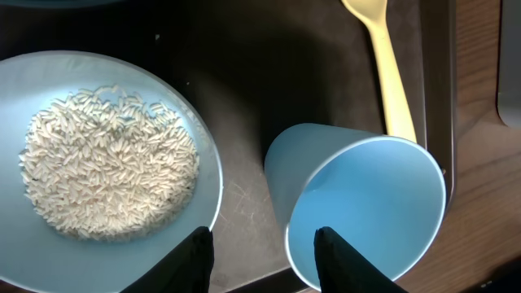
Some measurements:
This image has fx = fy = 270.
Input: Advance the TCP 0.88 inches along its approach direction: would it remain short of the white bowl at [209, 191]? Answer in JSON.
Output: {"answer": true}
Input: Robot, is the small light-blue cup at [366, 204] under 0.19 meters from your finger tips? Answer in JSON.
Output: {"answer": true}
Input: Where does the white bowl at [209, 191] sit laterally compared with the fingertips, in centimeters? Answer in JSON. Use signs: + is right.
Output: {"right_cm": -2.9}
